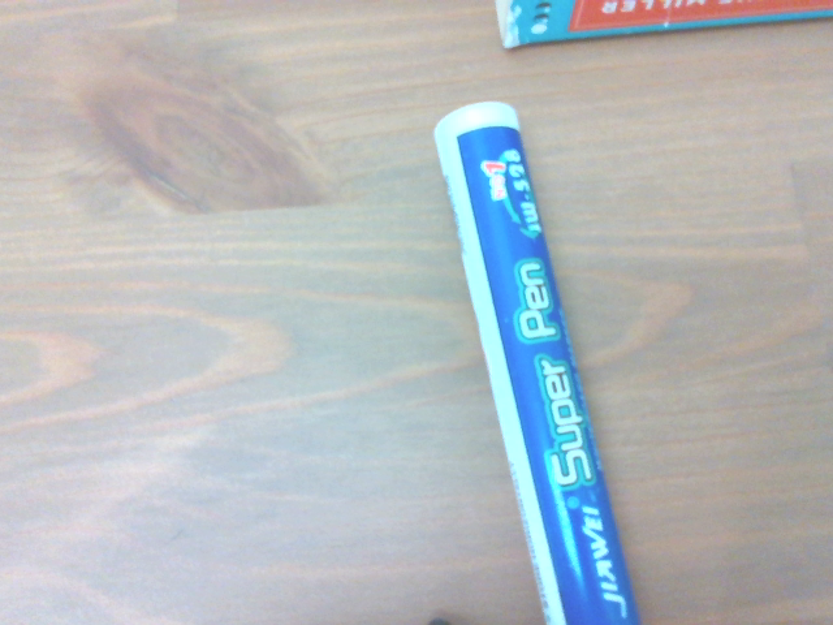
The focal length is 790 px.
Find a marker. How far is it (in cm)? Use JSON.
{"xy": [539, 379], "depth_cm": 14.4}
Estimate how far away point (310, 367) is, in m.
0.161
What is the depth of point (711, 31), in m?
0.175
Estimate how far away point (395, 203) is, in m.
0.168
